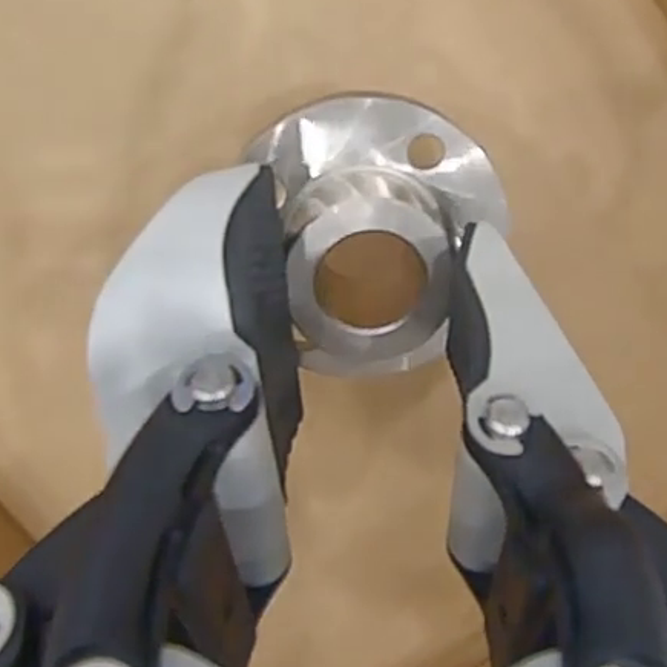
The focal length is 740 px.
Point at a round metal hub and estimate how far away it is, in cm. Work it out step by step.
Pixel: (374, 175)
Opposite edges: (350, 93), (425, 360)
Size in the image = √((425 − 350)² + (360 − 93)²) = 277 px
Physical size ≈ 5.5 cm
Depth = focal length × physical size ÷ size in the image = 740 × 5.5 ÷ 277 = 14.7 cm
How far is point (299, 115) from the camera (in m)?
0.147
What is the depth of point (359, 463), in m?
0.185
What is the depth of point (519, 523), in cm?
8.3
